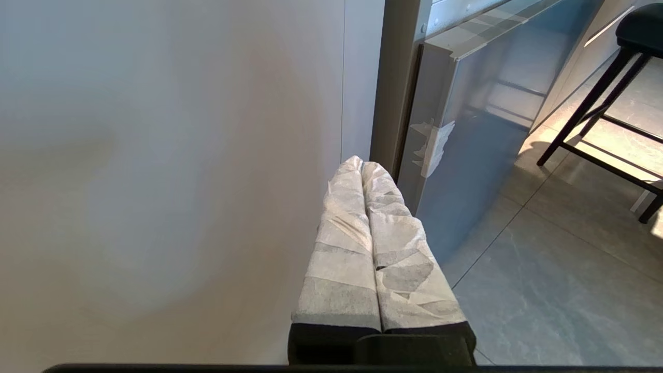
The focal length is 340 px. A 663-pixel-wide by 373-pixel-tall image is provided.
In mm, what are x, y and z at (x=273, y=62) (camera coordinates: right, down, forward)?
(-51, -117, 304)

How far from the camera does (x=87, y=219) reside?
0.253 metres

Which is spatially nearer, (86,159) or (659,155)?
(86,159)

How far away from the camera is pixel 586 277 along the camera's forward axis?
3.469 feet

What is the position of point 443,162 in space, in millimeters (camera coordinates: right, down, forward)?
(180, -48, 536)

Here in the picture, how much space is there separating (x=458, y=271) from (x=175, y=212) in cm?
96.8

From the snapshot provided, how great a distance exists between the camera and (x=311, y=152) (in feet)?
1.366

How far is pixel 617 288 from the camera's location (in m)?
1.032

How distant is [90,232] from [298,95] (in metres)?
0.220

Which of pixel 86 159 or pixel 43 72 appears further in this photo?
pixel 86 159

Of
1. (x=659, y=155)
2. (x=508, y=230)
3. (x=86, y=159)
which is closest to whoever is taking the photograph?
(x=86, y=159)

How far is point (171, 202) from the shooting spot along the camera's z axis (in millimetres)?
302

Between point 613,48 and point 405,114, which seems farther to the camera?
point 613,48

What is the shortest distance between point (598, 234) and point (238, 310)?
127.3cm

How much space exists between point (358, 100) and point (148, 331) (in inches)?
14.30

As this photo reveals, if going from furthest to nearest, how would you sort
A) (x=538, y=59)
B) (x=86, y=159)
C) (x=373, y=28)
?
(x=538, y=59), (x=373, y=28), (x=86, y=159)

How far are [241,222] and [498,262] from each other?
3.219 feet

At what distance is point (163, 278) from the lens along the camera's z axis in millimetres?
343

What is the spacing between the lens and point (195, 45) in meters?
0.244

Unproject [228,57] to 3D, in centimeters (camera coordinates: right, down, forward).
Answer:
(-8.1, -10.8, 27.0)

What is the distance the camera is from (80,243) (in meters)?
0.258

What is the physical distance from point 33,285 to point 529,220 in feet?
4.421

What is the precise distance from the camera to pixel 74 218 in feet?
0.803
